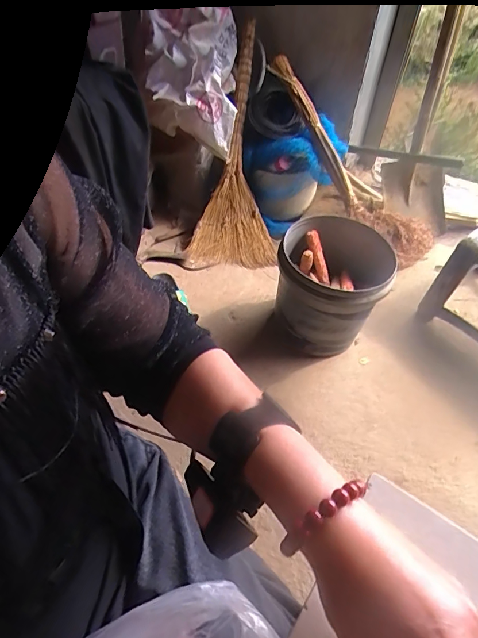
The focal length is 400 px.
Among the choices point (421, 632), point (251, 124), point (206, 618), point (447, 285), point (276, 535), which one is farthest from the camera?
point (251, 124)

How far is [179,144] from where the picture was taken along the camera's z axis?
124.9 cm

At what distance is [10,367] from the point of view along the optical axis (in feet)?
0.670

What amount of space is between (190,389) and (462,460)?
0.865 metres

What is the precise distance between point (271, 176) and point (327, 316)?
1.784 feet

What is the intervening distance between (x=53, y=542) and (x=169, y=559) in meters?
0.175

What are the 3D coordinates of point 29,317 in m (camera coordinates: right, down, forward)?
(-0.110, -0.001, 0.211)

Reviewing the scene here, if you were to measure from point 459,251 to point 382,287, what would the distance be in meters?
0.337

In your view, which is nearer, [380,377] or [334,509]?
[334,509]

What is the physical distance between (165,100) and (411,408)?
39.88 inches

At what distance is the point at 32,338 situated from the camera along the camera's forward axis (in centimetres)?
21.3

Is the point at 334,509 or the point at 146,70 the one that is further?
the point at 146,70

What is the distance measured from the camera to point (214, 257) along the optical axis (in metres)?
1.263

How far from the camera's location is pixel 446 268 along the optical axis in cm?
109.8

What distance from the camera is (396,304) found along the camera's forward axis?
121.8cm

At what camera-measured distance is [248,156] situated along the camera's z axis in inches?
49.17

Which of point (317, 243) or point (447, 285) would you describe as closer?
point (317, 243)

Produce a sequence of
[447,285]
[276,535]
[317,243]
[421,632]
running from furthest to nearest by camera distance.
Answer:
[447,285]
[317,243]
[276,535]
[421,632]

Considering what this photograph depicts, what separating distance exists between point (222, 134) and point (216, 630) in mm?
1111

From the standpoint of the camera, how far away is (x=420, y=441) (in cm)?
94.3

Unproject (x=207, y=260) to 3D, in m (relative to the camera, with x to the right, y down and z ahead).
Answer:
(-0.098, -0.183, 1.266)

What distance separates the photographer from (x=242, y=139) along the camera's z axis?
1.212 metres

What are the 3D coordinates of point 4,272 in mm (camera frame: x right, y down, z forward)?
(-114, -23, 196)
